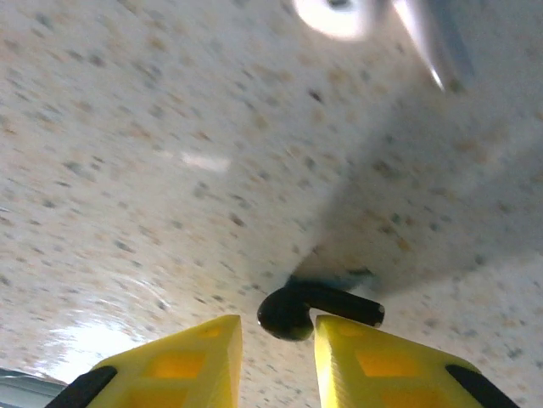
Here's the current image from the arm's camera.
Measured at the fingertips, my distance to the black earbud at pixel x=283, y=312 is 0.9 centimetres.
